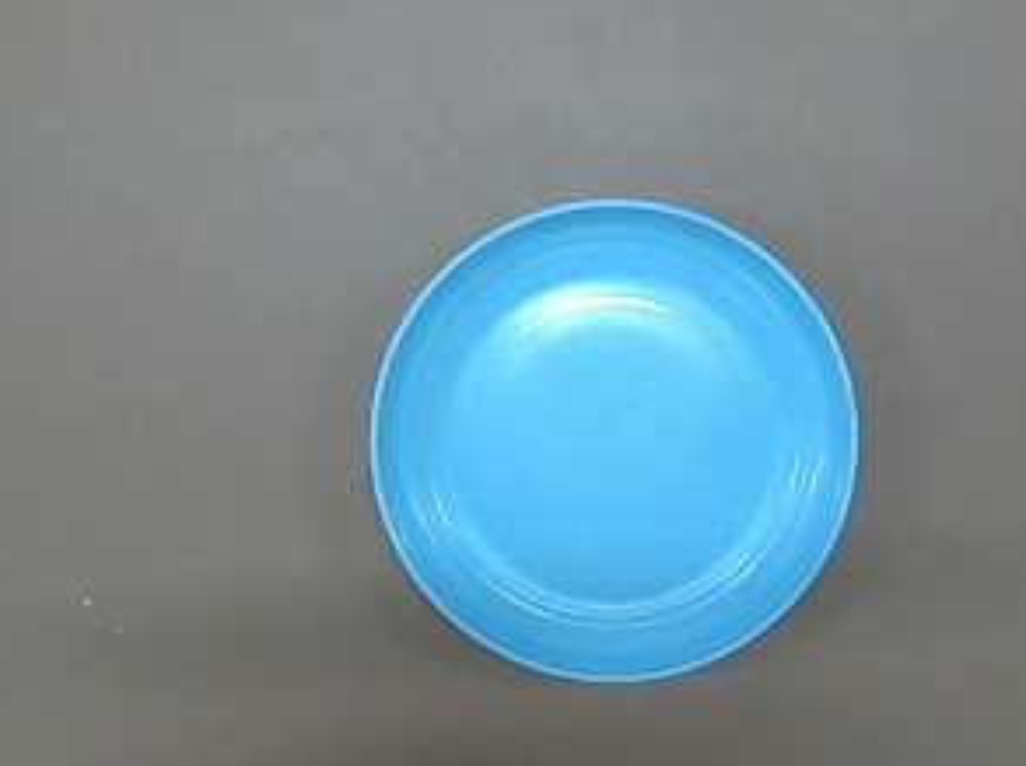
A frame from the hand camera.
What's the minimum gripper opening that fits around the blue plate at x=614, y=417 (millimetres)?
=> 197
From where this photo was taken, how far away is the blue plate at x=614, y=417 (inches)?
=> 22.4
